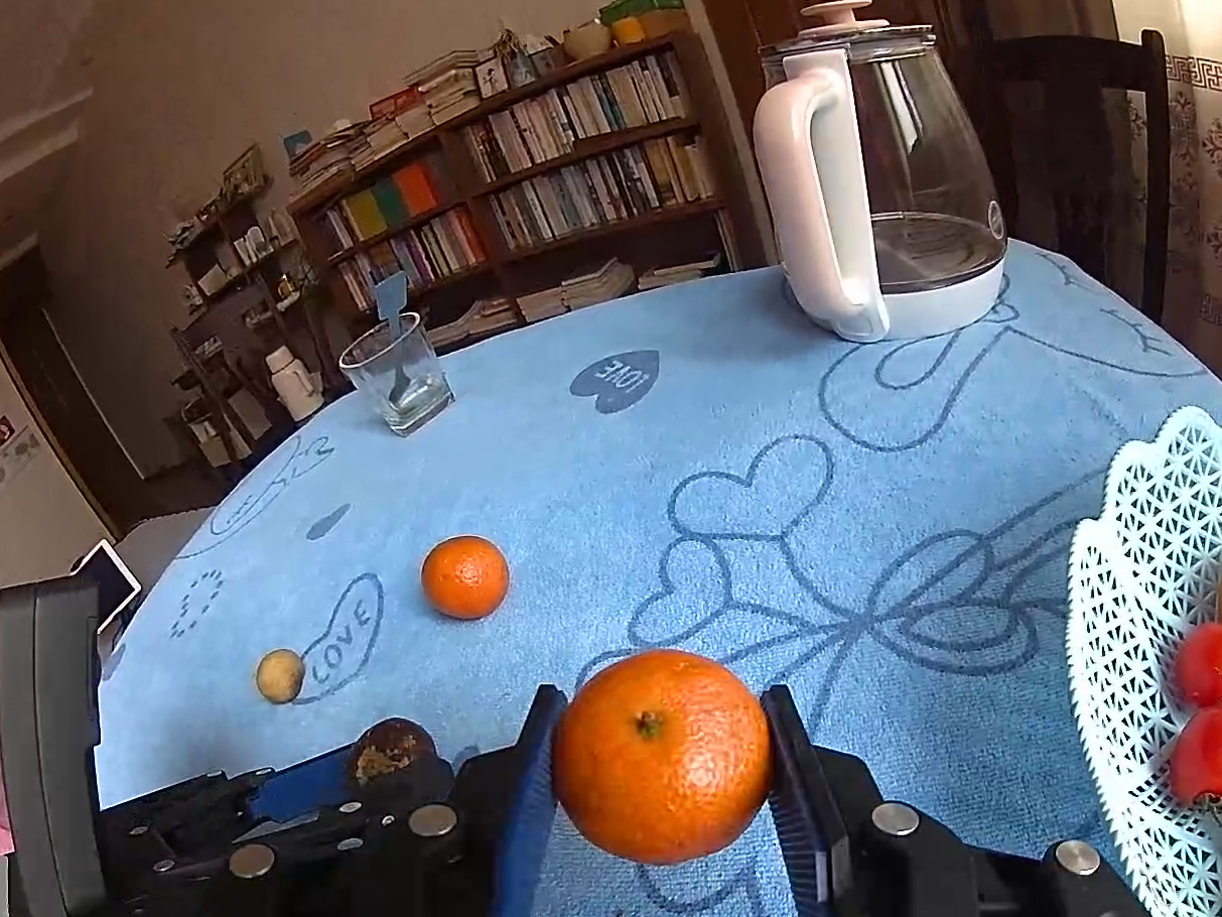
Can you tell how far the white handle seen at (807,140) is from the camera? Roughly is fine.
Approx. 0.23 m

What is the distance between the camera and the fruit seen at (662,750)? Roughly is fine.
Approx. 0.09 m

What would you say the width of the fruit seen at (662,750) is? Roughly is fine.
Approx. 0.04 m

